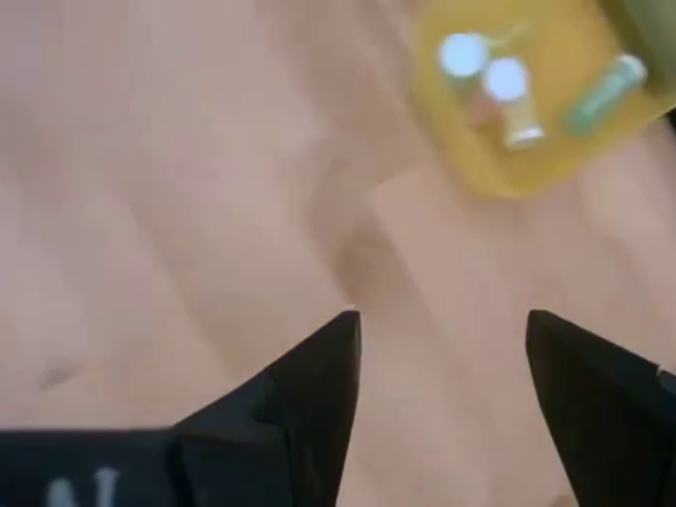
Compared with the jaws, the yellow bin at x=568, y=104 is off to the right.
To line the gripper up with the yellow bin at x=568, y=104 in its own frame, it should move 118 mm right and 41 mm up.
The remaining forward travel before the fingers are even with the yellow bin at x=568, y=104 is 269 mm.
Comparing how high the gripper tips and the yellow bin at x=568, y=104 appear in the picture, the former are lower.
